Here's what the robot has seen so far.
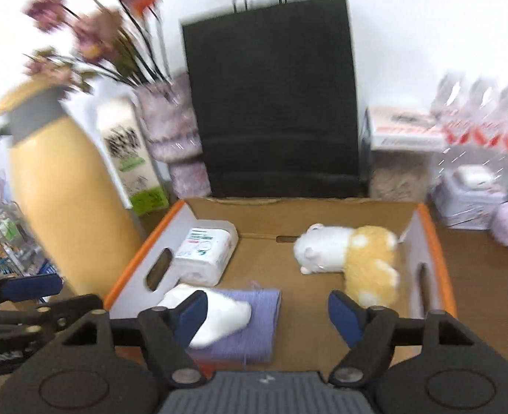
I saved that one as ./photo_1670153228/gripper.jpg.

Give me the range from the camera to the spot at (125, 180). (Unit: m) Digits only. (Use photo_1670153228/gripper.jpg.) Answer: 0.480
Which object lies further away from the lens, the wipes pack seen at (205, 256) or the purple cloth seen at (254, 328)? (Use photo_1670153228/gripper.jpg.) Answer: wipes pack
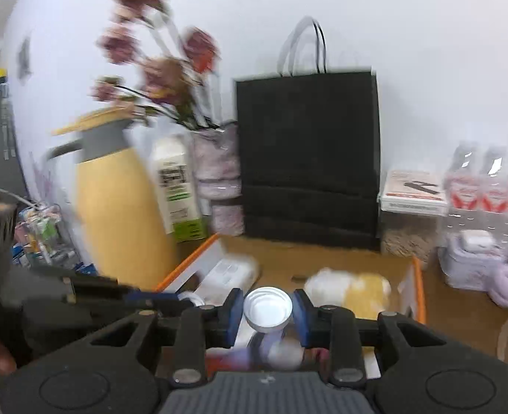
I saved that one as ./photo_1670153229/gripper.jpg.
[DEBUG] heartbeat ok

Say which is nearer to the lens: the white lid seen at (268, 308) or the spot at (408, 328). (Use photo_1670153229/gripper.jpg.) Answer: spot at (408, 328)
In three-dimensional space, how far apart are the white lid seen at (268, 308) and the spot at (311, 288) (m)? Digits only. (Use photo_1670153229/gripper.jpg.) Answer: 0.243
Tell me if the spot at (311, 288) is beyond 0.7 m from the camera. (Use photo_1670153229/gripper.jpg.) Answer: no
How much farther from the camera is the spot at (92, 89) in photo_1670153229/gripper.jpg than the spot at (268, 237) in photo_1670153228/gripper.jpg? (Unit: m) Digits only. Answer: 0.462
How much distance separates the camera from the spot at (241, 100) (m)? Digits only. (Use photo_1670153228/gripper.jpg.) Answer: 0.380
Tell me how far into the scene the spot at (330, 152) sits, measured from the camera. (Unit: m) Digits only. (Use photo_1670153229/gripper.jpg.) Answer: 0.413
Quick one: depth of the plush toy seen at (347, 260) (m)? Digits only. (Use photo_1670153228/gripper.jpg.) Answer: 0.281
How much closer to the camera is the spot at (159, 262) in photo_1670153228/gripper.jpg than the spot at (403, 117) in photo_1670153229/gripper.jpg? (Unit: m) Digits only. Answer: 0.093
